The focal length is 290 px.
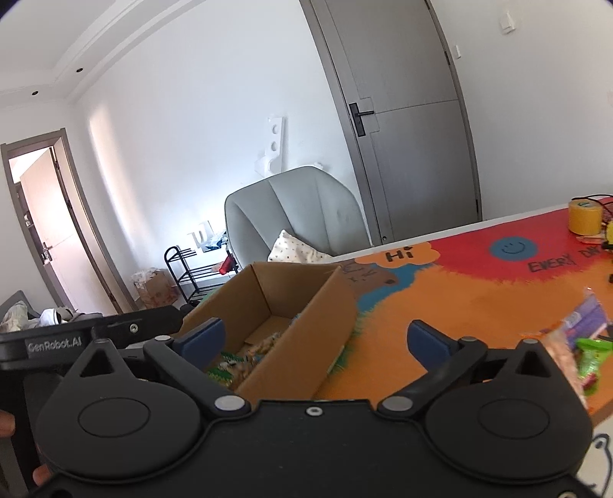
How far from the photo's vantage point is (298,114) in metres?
1.78

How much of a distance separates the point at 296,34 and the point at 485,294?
198.0 centimetres

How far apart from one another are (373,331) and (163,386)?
33.8 centimetres

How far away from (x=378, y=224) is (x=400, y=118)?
77.8 centimetres

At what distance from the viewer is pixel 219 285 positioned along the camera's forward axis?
231.1 centimetres

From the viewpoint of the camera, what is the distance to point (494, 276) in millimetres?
377

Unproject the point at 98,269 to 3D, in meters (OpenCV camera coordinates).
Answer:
(-2.195, 0.172, 2.298)

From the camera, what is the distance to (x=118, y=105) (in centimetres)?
182.7

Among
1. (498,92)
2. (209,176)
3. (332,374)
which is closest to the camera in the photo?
(332,374)

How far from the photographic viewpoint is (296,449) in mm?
44

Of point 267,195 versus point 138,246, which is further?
point 138,246

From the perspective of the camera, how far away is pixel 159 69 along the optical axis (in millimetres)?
1682

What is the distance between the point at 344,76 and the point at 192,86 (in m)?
1.12

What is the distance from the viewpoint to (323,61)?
1.60 metres

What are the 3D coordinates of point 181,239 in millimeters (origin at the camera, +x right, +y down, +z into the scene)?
(-1151, -113, 2294)

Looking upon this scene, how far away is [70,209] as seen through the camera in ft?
6.67

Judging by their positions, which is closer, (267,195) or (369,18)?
(267,195)

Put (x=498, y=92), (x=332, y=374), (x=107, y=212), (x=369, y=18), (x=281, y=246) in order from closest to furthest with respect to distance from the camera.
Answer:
1. (x=332, y=374)
2. (x=281, y=246)
3. (x=498, y=92)
4. (x=369, y=18)
5. (x=107, y=212)

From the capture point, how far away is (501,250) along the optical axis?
0.43 m

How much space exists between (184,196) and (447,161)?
6.643 ft

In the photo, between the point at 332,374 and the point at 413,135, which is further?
the point at 413,135

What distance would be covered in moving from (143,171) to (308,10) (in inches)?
72.20

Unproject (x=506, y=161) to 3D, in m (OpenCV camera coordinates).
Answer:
(1.069, -0.508, 1.275)
